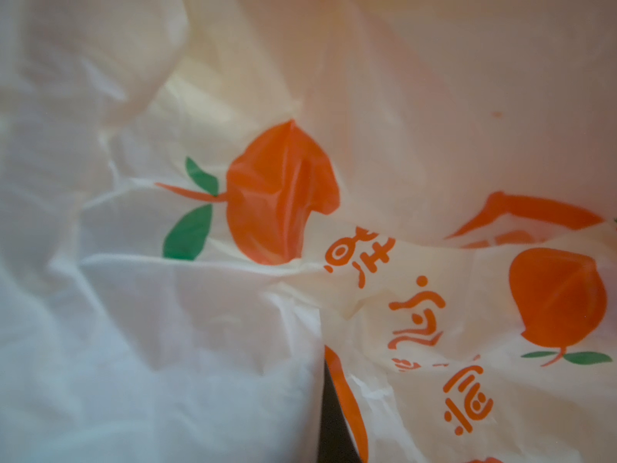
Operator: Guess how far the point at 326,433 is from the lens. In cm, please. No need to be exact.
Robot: 6 cm
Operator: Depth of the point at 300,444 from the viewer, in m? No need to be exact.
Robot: 0.06 m
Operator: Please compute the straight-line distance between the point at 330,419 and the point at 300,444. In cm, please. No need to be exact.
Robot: 1 cm
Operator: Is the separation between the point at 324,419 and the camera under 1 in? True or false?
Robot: False
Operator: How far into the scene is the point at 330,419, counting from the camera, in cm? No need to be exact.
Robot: 7 cm
